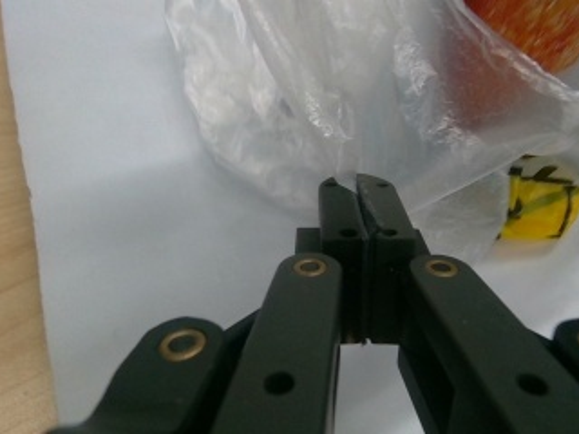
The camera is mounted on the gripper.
1. the depth at the spot at pixel 26,378? (Unit: inches) Digits only.
5.9
2. From the camera's point of view, is the spot at pixel 436,342 or the spot at pixel 129,55 farther away?
spot at pixel 129,55
3. Please report the distance between the lens and the spot at pixel 248,156. (Unit: inches) Digits only.
7.6
